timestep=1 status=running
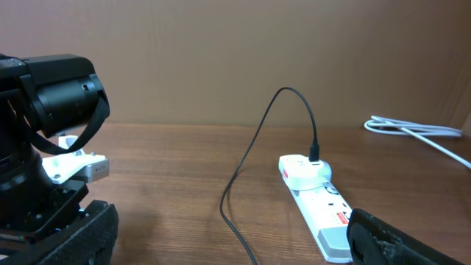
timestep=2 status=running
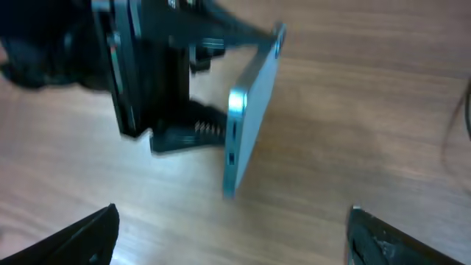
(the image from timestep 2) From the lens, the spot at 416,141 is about 325 mm away.
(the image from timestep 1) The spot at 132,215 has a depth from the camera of 348 mm.
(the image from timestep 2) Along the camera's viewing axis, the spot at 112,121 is 426 mm out.
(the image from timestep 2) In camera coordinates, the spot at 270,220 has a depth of 339 mm.
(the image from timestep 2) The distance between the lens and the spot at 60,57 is 171 mm.
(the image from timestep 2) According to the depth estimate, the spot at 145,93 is 164 mm from the camera.
